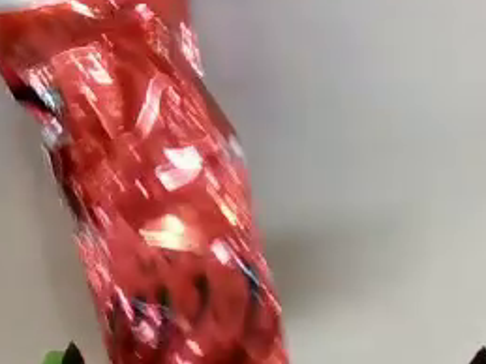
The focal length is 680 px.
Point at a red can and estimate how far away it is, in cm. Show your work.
Location: (156, 263)
Edges: (76, 232), (249, 180)
Span in pixels = √((249 − 76)² + (232 − 180)²) = 181 px
Real span ≈ 4.2 cm
Distance = focal length × real span ÷ span in pixels = 680 × 4.2 ÷ 181 = 15.8 cm
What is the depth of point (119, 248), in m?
0.153
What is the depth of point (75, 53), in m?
0.142
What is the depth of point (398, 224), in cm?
21.2
